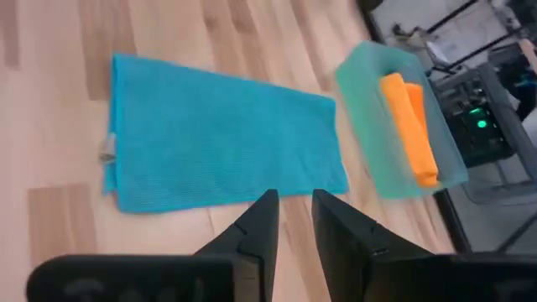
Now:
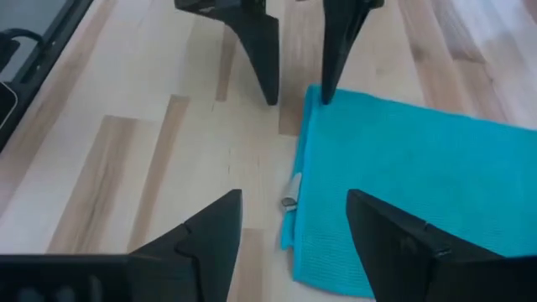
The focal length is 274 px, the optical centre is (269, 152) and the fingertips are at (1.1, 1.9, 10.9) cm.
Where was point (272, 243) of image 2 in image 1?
[97, 191]
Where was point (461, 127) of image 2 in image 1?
[236, 87]
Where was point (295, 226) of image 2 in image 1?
[116, 175]
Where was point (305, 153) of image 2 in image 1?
[117, 115]
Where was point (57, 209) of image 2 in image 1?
out of view
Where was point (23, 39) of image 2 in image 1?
out of view
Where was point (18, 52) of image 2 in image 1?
out of view
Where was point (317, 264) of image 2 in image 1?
[138, 197]
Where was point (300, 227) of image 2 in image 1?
[120, 175]
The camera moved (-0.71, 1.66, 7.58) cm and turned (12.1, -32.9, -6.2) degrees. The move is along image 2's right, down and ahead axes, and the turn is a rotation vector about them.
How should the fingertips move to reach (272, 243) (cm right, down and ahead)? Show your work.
Same point in image 1: (97, 191)
Lens distortion: small
Corrected for the turn = (97, 191) rotated by (-12.1, 32.9, 6.2) degrees = (264, 234)
Disparity in y = 234 - 243 = -9 px, too small to triangulate
Estimated depth ≈ 17.2 cm
Right of the camera = (x - centre x) × depth / focal length = (272 - 269) × 17.2 / 274 = 0.2 cm
Down from the camera = (y - centre y) × depth / focal length = (243 - 152) × 17.2 / 274 = 5.7 cm
From the fingertips = (right, down, depth) - fingertips = (0.2, 5.7, 17.2) - (1.1, 1.9, 10.9) = (-0.9, 3.8, 6.3) cm
Would the fingertips close on that exact spot? no
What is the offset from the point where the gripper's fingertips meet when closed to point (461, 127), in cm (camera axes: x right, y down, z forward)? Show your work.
Same point in image 1: (236, 87)
Lens distortion: small
Corrected for the turn = (236, 87) rotated by (-12.1, 32.9, 6.2) degrees = (407, 150)
Disparity in x = 407 - 461 = -54 px
Pixels from centre = 407 - 269 = 138 px
Depth = (focal length × move right - pixels from centre × move ahead) / disparity = (274 × (-0.71) - 138 × 7.58) / (-54) = (-194.54 - 1046.04) / (-54) = -1240.58 / (-54) = 23.0 cm
Right of the camera ≈ 16.3 cm
Down from the camera ≈ -2.1 cm
From the fingertips = (right, down, depth) - fingertips = (16.3, -2.1, 23.0) - (1.1, 1.9, 10.9) = (15.2, -4.0, 12.1) cm
Would the fingertips close on that exact spot? no
